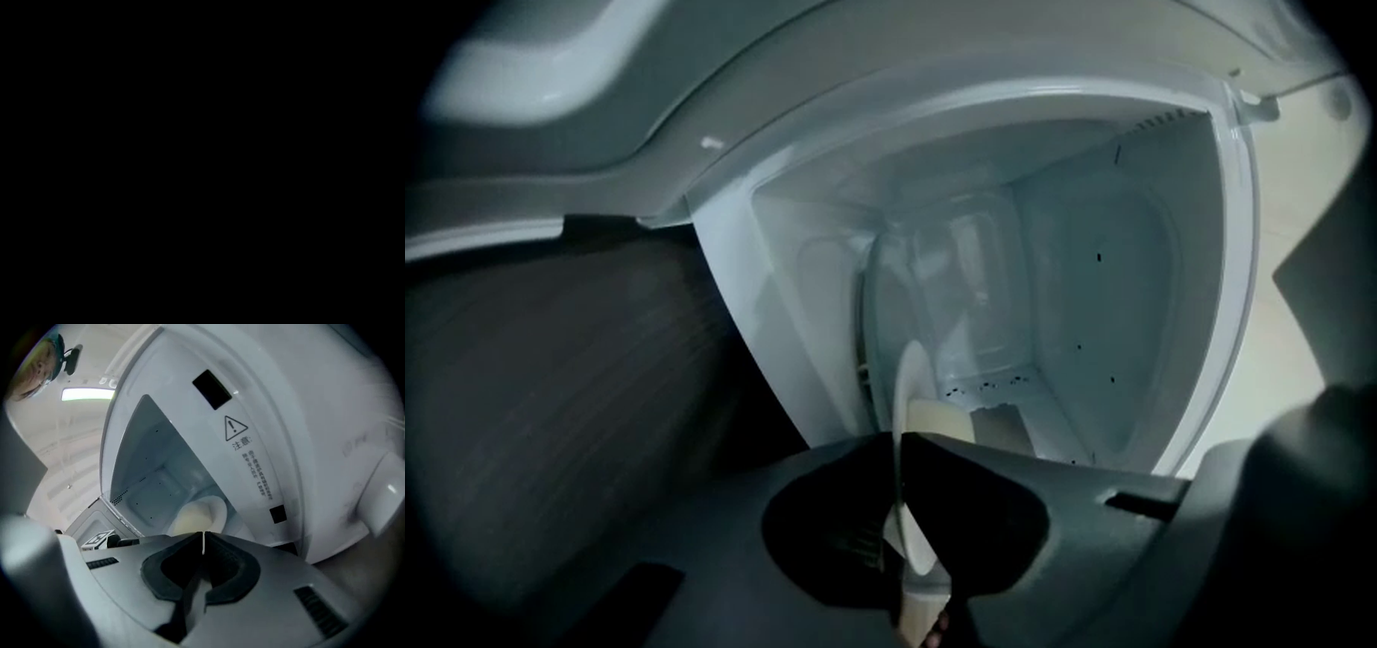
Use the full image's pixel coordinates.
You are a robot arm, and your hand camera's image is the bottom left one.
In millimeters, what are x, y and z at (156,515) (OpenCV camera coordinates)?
(-157, 102, 289)

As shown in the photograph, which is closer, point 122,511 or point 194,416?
point 194,416

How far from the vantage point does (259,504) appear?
0.223 feet

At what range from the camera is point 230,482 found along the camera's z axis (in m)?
0.065

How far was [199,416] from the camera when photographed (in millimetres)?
48

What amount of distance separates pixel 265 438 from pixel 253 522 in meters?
0.072

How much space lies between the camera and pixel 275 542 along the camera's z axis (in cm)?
9.0

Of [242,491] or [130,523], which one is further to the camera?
[130,523]

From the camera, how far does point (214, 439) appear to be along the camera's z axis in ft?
0.174

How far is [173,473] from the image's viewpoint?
41.0cm

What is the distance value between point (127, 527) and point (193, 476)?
297mm

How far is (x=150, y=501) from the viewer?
294 millimetres

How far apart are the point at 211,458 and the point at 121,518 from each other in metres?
0.293

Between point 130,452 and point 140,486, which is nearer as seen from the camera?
point 130,452

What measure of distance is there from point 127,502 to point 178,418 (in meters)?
0.287

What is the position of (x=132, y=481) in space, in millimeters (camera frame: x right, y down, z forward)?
(-206, -9, 238)

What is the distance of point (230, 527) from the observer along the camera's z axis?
0.135 metres

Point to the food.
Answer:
(190,517)
